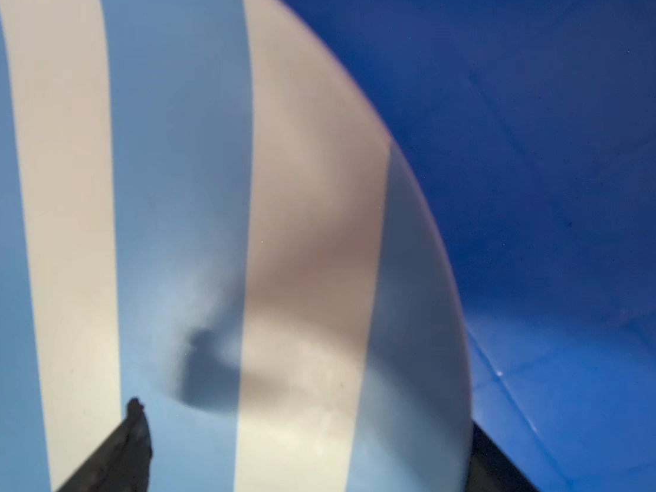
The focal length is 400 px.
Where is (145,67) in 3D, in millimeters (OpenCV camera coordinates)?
(-38, -34, 75)

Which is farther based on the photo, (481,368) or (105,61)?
(481,368)

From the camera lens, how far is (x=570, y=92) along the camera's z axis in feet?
0.320

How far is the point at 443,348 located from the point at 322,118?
0.151ft

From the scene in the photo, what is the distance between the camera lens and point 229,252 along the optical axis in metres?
0.085

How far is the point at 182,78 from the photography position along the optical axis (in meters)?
0.074

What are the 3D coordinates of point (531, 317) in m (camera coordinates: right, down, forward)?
(0.055, 0.018, 0.117)

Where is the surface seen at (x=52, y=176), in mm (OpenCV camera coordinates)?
(-68, -16, 90)

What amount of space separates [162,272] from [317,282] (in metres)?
0.038

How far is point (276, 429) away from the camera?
0.098 metres

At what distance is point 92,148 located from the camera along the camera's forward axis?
3.35 inches

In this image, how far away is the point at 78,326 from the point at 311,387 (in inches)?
2.54

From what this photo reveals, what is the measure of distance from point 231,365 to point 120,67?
0.067 meters

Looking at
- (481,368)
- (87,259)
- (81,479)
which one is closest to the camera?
(81,479)

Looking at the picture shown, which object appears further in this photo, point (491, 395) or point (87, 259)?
point (491, 395)

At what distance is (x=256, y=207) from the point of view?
0.080 metres

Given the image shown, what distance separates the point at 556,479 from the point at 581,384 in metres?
0.031

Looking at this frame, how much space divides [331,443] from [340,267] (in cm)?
4.1

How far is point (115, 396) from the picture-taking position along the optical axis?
4.24 inches

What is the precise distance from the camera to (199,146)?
79 mm

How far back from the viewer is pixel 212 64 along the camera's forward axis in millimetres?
71

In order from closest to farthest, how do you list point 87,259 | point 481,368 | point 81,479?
point 81,479 → point 87,259 → point 481,368
